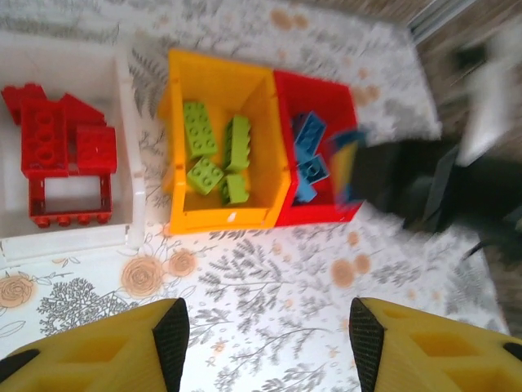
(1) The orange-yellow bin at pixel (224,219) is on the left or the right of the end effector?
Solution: Left
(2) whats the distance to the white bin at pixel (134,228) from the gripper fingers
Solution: 22.6 centimetres
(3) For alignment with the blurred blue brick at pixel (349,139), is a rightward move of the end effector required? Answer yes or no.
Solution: Yes
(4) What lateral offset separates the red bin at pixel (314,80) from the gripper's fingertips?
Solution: Right 6.0 centimetres
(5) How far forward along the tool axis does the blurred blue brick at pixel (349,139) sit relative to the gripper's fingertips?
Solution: 16.2 centimetres
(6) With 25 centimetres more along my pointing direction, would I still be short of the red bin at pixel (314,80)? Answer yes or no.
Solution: Yes
